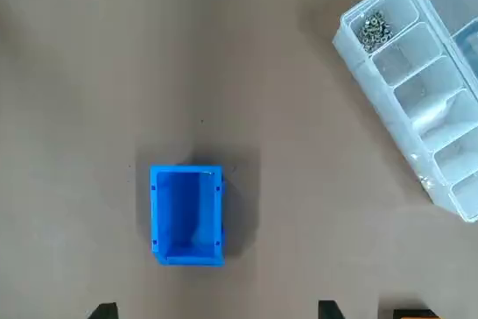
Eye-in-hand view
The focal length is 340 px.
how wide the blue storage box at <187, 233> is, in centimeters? 11.3
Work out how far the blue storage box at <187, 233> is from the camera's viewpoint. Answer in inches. 24.4
